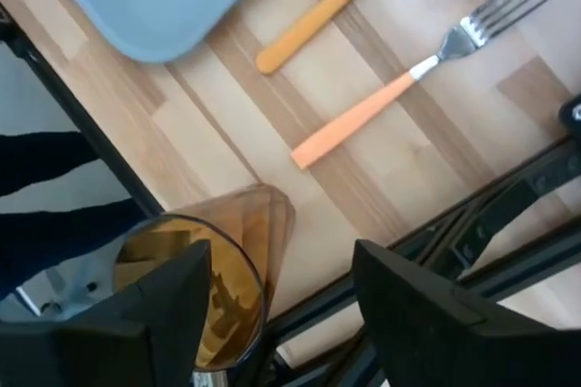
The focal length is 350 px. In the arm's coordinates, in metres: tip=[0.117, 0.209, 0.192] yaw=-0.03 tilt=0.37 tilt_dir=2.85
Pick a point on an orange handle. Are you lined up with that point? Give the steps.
Orange handle: at (334, 133)
Going straight down, the gripper lands at: (346, 158)
Offset right in the picture ≈ -0.012 m
Offset up in the picture ≈ 0.022 m
Picture right, in the arm's axes = (cos(yaw), sin(yaw)) = (cos(-0.03), sin(-0.03)) = (1.000, -0.030)
Picture up, in the arm's axes = (-sin(yaw), cos(yaw)) = (0.030, 1.000)
Move = offset right × picture right + offset up × picture up = -0.012 × (1.000, -0.030) + 0.022 × (0.030, 1.000) = (-0.011, 0.022) m
Target = tip + move = (0.117, 0.209) + (-0.011, 0.022) = (0.106, 0.231) m
Length of the move = √((-0.011)² + 0.022²) = 0.025 m
Lined up (within 0.02 m)? 0.025 ≥ 0.02, so no
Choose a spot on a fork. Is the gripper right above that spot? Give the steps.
Fork: at (479, 27)
Going straight down, the gripper lands at: (346, 158)
Offset right in the picture ≈ 0.084 m
Offset up in the picture ≈ 0.100 m
Picture right, in the arm's axes = (cos(yaw), sin(yaw)) = (cos(-0.03), sin(-0.03)) = (1.000, -0.030)
Picture up, in the arm's axes = (-sin(yaw), cos(yaw)) = (0.030, 1.000)
Move = offset right × picture right + offset up × picture up = 0.084 × (1.000, -0.030) + 0.100 × (0.030, 1.000) = (0.087, 0.097) m
Target = tip + move = (0.117, 0.209) + (0.087, 0.097) = (0.204, 0.306) m
Length of the move = √(0.087² + 0.097²) = 0.130 m
Lined up (within 0.02 m)? 0.130 ≥ 0.02, so no
